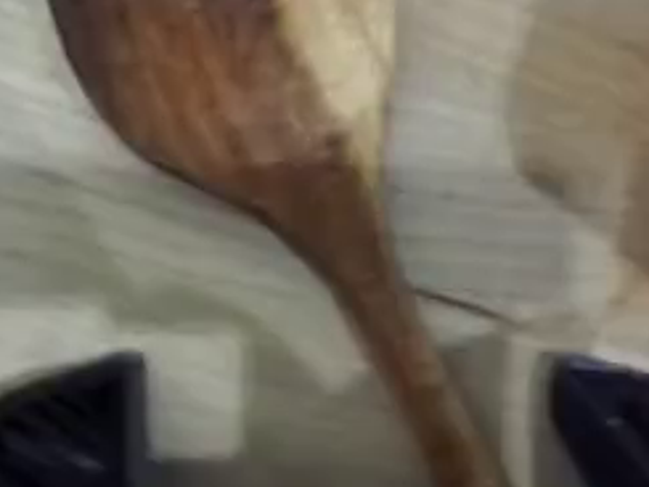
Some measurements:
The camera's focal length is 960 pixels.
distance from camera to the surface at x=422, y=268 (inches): 9
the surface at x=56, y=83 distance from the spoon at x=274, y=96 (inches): 2
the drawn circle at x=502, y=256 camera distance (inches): not in this picture
